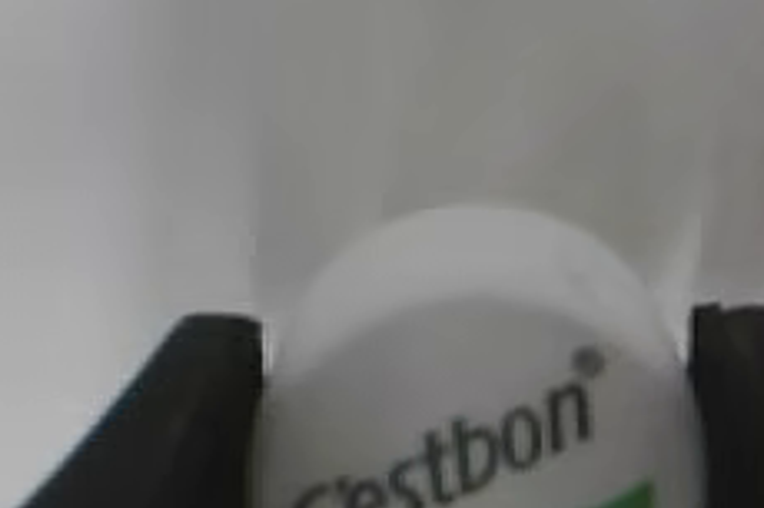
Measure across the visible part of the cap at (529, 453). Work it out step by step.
Physical size ≈ 2.9 cm
Edges: (257, 453), (699, 453)
Size in pixels = 699 - 257 = 442 px
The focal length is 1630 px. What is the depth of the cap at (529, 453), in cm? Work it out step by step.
Depth = focal length * physical size / size in pixels = 1630 * 2.9 / 442 = 10.7 cm
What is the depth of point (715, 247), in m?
0.130
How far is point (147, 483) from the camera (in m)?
0.092
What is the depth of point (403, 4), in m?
0.125
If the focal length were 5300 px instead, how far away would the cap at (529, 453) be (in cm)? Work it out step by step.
Depth = focal length * physical size / size in pixels = 5300 * 2.9 / 442 = 34.8 cm
